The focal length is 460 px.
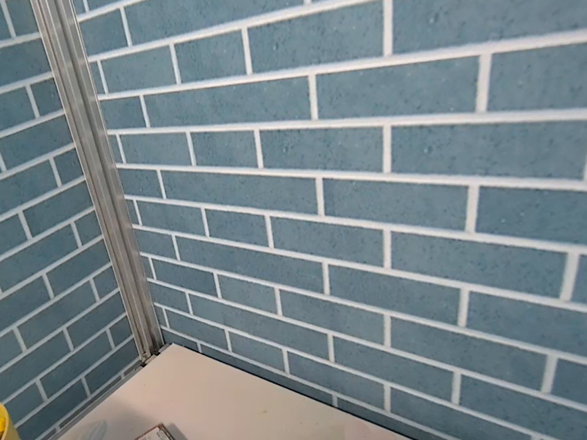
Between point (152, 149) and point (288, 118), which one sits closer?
point (288, 118)

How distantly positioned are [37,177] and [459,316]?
0.483 meters

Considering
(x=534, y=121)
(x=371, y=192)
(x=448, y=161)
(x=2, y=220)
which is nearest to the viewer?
(x=534, y=121)

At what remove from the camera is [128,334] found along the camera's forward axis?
0.689m

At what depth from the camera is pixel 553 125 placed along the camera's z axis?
364 millimetres

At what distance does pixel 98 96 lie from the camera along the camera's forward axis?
582mm

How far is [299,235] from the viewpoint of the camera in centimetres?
50.2

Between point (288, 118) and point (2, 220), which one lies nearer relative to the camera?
point (288, 118)

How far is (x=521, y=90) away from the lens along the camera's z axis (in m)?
0.365

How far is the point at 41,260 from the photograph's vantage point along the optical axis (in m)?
0.548

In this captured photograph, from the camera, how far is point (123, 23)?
514mm

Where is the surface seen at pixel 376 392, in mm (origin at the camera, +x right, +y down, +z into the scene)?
(87, 179, 533)

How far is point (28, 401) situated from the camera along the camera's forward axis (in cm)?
54.2

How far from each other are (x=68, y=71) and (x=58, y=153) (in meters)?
0.092

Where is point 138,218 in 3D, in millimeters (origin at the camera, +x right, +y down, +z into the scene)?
(-217, -2, 634)

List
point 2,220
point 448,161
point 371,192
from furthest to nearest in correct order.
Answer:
point 2,220 > point 371,192 > point 448,161

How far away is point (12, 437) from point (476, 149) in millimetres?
418

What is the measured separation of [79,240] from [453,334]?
458 mm

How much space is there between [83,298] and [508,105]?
20.48 inches

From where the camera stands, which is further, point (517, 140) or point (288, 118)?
point (288, 118)

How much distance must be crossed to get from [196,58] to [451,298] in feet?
1.035

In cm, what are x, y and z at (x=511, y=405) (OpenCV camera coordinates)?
(18.5, 15.7, 45.5)

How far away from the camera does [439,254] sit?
1.428 feet
